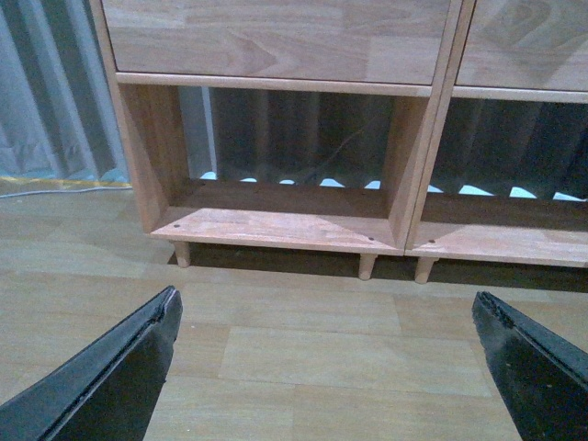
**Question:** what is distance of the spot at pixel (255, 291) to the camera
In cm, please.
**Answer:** 84.9 centimeters from the camera.

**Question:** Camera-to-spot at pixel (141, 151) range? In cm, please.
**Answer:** 76.3 centimeters from the camera.

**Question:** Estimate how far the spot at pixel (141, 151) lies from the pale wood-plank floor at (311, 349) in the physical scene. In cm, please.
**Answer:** My estimate is 53.7 centimeters.

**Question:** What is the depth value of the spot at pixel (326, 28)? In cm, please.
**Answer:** Its depth is about 58.4 centimeters.

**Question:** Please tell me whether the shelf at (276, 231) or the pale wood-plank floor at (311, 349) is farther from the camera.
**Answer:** The shelf, by depth.

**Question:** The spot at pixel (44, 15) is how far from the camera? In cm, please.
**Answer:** That's 92.3 centimeters.

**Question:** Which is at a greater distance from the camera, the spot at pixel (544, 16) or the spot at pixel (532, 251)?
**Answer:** The farther one is the spot at pixel (532, 251).

